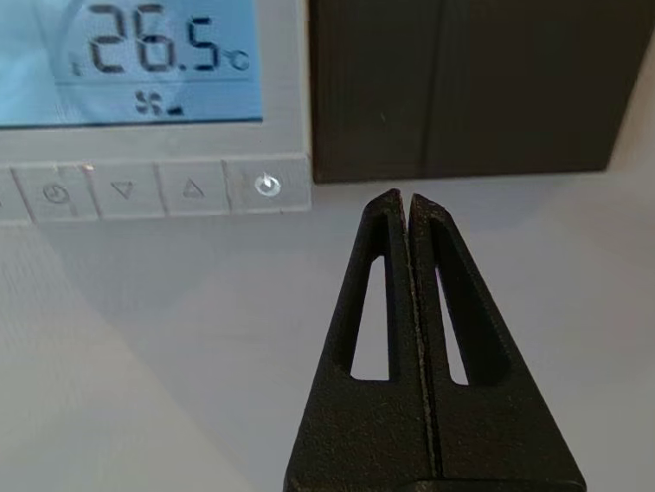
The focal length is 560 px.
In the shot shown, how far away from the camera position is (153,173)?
0.14 metres

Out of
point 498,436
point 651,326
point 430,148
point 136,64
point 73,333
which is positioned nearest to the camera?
point 498,436

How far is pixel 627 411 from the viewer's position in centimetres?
24.3

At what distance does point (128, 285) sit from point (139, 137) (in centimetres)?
5.7

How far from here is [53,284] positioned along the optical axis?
0.17 metres

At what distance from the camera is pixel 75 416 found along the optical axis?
0.20m

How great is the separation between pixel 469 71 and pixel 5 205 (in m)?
0.12

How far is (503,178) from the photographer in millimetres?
162

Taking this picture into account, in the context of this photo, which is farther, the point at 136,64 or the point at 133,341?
the point at 133,341

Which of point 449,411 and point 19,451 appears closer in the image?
point 449,411

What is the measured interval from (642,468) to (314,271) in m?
0.22

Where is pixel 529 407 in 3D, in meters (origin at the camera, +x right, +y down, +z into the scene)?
(0.029, 0.023, 0.081)

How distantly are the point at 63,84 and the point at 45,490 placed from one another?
0.17 m

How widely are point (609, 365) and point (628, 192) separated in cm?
8.5

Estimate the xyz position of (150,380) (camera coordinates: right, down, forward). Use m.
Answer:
(-0.060, 0.046, 0.197)

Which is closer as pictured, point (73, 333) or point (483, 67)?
point (483, 67)

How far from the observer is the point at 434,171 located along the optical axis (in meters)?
0.15

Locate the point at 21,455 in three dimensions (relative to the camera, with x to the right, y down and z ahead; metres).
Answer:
(-0.112, 0.077, 0.214)

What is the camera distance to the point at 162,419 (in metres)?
0.21

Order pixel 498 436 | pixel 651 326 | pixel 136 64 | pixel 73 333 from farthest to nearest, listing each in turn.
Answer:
pixel 651 326, pixel 73 333, pixel 136 64, pixel 498 436

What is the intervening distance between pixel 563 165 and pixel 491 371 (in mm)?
90

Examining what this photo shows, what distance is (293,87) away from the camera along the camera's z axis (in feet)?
0.42

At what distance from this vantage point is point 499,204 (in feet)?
0.55
